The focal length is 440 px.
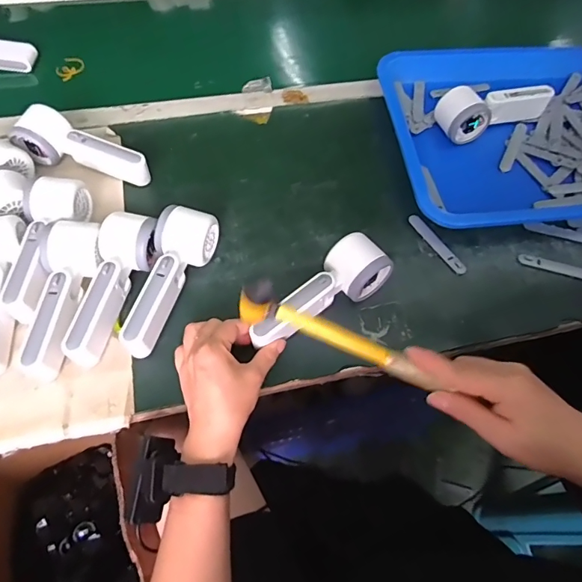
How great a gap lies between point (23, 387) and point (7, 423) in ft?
0.116

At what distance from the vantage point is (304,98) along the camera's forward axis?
2.149ft

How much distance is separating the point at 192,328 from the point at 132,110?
368 mm

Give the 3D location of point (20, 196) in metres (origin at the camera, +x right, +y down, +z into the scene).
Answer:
(-0.296, -0.104, 0.481)

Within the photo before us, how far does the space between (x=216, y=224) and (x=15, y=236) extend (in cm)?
20.7

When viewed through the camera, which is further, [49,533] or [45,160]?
[49,533]

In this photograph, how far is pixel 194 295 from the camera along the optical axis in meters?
0.484

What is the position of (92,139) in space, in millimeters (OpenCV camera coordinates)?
(-239, -183, 530)

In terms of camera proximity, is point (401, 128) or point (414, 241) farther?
point (401, 128)

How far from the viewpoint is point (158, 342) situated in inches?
17.92

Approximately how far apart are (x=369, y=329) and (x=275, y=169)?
0.260 m

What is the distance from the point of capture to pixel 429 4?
5.164 ft

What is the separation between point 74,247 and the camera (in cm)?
45.6

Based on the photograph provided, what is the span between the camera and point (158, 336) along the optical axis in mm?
449

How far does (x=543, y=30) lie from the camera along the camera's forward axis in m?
1.316

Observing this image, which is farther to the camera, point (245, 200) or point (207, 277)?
point (245, 200)

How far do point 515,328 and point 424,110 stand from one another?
34.2 centimetres

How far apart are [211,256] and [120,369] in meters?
0.153

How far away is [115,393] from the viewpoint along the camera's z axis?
42.7cm

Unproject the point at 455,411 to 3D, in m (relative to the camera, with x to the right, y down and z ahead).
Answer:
(0.128, 0.094, 0.343)

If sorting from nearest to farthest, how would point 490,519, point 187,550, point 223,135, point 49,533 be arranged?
point 187,550 < point 223,135 < point 49,533 < point 490,519

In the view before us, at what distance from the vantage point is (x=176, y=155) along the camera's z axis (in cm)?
59.2

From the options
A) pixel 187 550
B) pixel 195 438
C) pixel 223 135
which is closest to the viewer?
pixel 187 550
